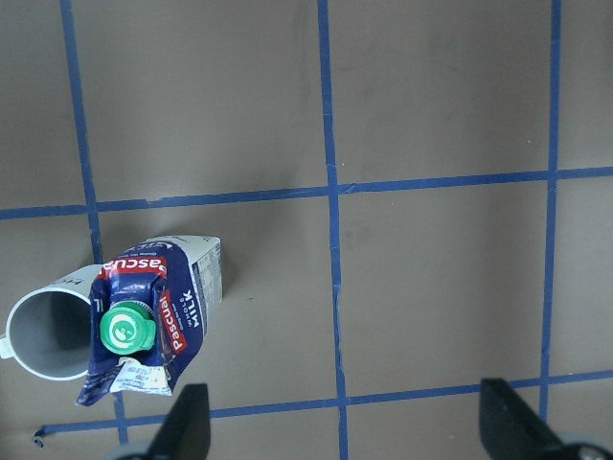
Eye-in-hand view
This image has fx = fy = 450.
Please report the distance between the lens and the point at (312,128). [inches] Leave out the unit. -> 17.5
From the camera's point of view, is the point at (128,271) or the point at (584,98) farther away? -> point at (584,98)
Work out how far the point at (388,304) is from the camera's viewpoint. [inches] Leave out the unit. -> 18.9
